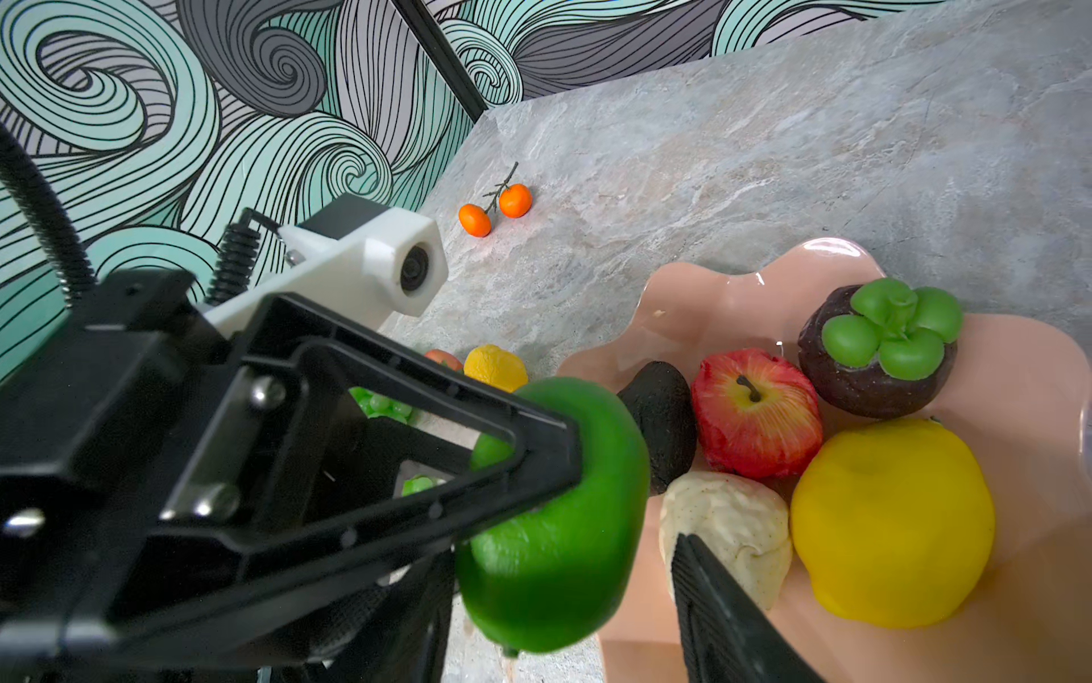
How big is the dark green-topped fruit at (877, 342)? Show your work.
True size ≈ 5.9 cm
Edge pixels: (862, 415), (892, 278)
Size in the image = √((892 - 862)² + (415 - 278)²) = 140 px
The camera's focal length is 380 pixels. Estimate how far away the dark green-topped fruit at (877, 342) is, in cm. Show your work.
Distance = focal length × true size / size in the image = 380 × 5.9 / 140 = 16.0 cm
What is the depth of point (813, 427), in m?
0.18
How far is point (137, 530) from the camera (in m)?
0.06
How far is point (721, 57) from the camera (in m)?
0.46
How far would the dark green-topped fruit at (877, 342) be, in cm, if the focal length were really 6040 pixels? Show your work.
Distance = focal length × true size / size in the image = 6040 × 5.9 / 140 = 254.5 cm
